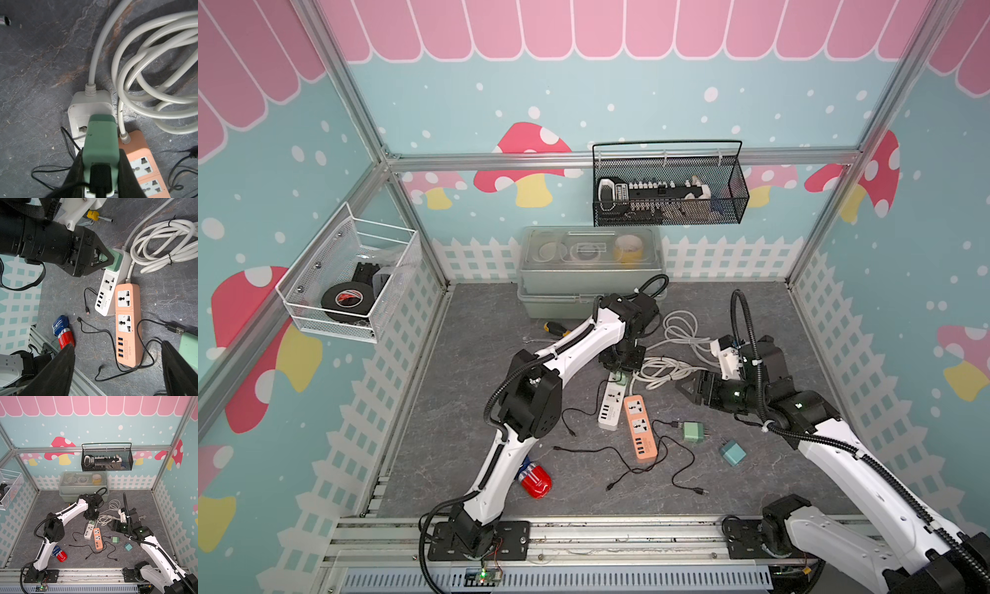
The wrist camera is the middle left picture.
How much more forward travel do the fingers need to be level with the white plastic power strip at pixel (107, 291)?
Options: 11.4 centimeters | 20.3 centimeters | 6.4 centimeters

20.3 centimeters

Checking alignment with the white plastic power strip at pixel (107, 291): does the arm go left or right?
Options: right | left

left

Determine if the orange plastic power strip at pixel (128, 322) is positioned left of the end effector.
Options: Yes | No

No

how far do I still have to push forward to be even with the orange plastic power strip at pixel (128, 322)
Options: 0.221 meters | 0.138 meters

0.138 meters

